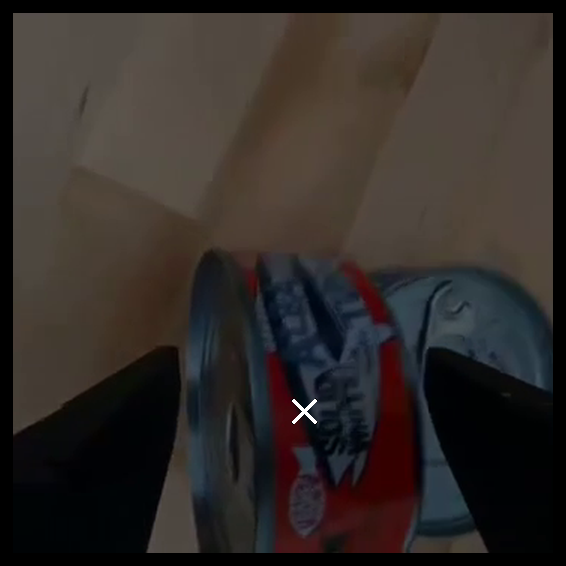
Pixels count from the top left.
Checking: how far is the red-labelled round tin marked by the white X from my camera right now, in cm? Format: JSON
{"estimate_cm": 8.7}
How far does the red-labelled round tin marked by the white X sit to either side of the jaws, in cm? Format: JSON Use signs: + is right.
{"right_cm": -0.3}
